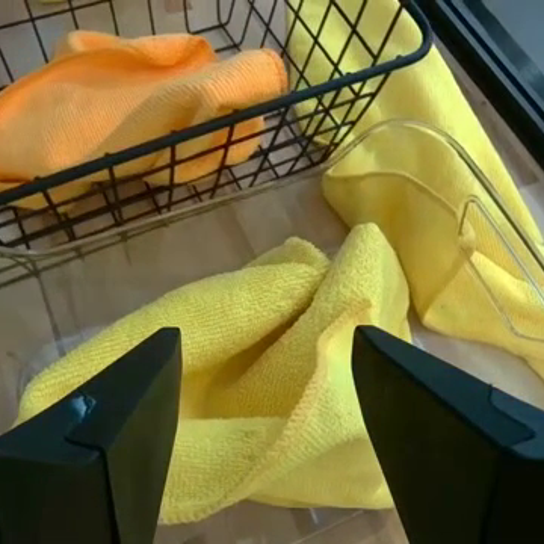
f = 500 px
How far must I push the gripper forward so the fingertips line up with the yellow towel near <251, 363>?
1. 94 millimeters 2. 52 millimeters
1.
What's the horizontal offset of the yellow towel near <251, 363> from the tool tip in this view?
left 3 millimeters
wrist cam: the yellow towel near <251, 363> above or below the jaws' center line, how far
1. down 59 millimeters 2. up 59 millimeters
1.
